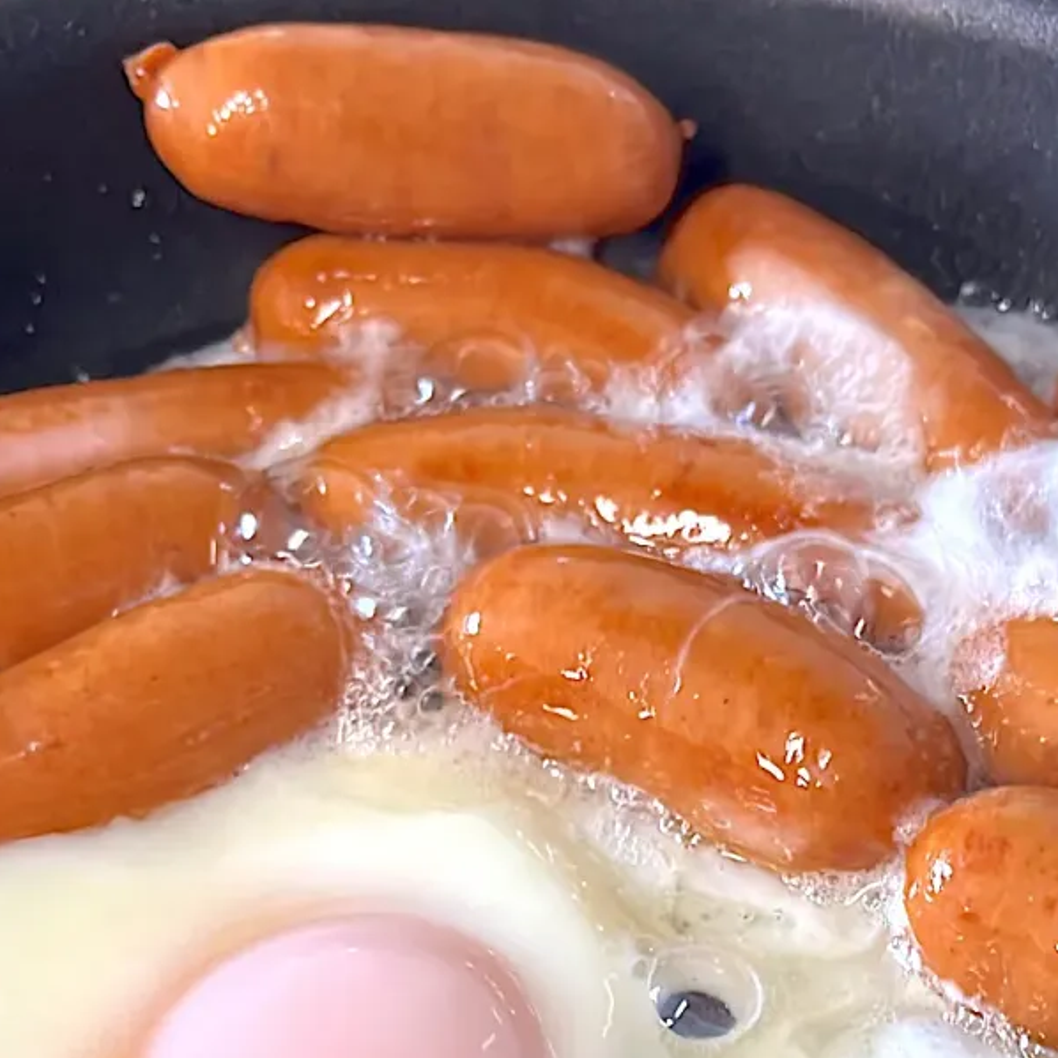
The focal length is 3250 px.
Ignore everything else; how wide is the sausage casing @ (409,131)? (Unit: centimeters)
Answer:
About 2.2cm
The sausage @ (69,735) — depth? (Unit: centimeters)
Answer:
About 31.1cm
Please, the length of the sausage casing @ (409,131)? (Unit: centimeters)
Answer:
About 5.8cm
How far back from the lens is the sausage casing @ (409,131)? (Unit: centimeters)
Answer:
About 34.9cm
